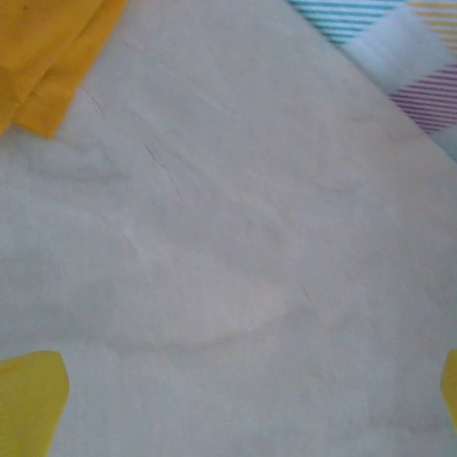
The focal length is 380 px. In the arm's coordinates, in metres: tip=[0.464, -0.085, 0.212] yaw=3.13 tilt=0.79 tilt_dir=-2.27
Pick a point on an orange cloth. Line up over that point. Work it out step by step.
Orange cloth: at (22, 52)
Spot straight below the gripper: (99, 311)
Error right in the picture ≈ -0.056 m
Error up in the picture ≈ 0.157 m
Picture right, in the arm's axes = (cos(yaw), sin(yaw)) = (cos(3.13), sin(3.13)) = (-1.000, 0.012)
Picture up, in the arm's axes = (-sin(yaw), cos(yaw)) = (-0.012, -1.000)
Move = error right * picture right + error up * picture up = -0.056 * (-1.000, 0.012) + 0.157 * (-0.012, -1.000) = (0.054, -0.158) m
New position = tip + move = (0.464, -0.085) + (0.054, -0.158) = (0.518, -0.243) m
Distance to move = sqrt(0.054^2 + (-0.158)^2) = 0.167 m
Lined up already (within 0.02 m)? 0.167 >= 0.02, so no
